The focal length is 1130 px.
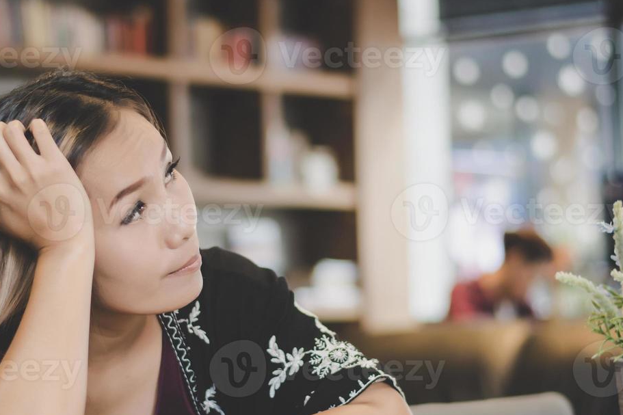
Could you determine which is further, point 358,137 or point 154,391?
point 358,137

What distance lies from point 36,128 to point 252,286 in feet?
1.49

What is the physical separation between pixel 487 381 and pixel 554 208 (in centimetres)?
356

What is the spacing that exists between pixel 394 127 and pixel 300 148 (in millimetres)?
515

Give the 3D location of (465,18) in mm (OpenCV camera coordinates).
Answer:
(837, -1027, 6180)

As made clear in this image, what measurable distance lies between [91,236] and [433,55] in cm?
519

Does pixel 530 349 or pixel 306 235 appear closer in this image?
pixel 530 349

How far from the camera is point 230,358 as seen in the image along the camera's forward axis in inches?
64.4

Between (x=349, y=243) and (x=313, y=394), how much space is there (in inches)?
169

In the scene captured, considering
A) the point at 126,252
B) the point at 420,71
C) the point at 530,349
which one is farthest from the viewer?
the point at 420,71

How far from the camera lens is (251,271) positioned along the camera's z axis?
174 cm

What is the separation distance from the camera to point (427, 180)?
6.67 m

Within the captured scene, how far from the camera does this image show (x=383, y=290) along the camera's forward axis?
577 cm

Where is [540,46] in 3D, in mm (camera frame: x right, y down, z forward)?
(1320, -930, 6552)

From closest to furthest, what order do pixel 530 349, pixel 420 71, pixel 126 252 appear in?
1. pixel 126 252
2. pixel 530 349
3. pixel 420 71

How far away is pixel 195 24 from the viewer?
539 cm

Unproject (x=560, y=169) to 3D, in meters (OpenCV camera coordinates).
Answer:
(1.45, -0.22, 6.61)

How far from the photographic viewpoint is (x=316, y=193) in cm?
556

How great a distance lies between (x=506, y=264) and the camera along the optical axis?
552cm

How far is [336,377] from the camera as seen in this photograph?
151 centimetres

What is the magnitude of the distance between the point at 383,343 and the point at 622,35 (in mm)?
3241

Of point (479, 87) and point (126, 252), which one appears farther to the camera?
point (479, 87)

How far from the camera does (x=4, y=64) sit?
182 inches
